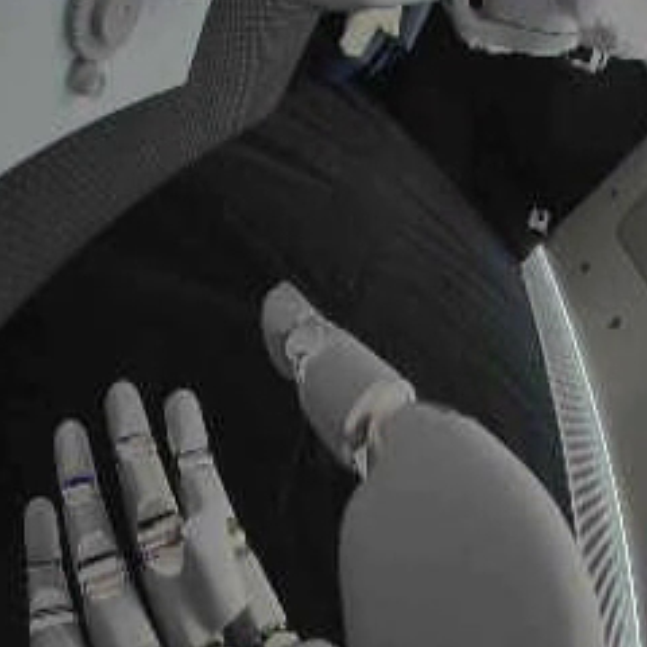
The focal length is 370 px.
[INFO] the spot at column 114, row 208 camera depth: 36.4 cm
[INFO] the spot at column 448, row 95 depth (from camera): 253.0 cm
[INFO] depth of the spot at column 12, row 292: 23.9 cm
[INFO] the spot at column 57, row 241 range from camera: 28.1 cm
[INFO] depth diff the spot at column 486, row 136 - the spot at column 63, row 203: 235.6 cm
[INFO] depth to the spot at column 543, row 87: 240.5 cm
